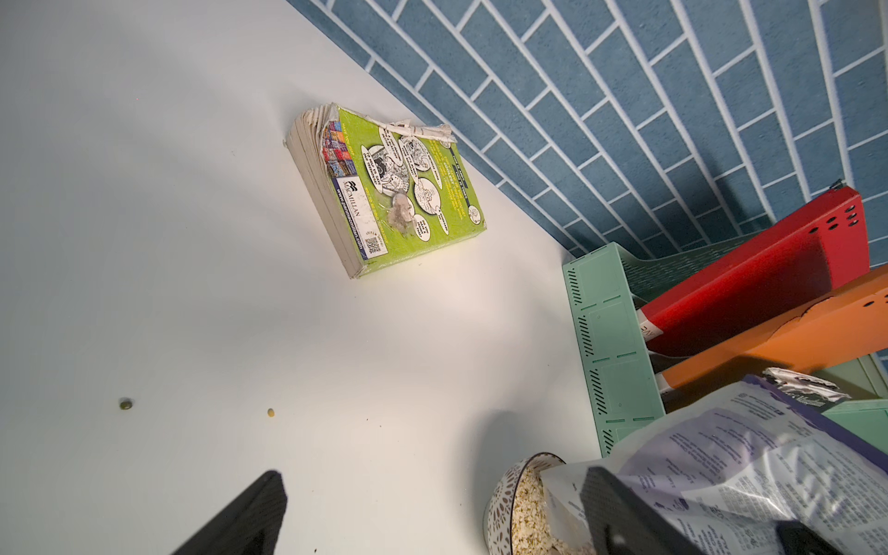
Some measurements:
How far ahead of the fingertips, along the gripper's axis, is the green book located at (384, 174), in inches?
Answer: 9.0 in
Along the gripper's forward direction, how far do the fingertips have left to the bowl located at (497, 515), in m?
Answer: 0.084 m
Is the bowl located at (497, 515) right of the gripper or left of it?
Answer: right
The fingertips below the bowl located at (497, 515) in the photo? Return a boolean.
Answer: false
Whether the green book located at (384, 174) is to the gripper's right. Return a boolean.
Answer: false
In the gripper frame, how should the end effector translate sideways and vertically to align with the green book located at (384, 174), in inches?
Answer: 1.7 in left / 2.1 in up
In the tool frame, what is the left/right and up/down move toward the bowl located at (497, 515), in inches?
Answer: 2.0 in right / 6.5 in down
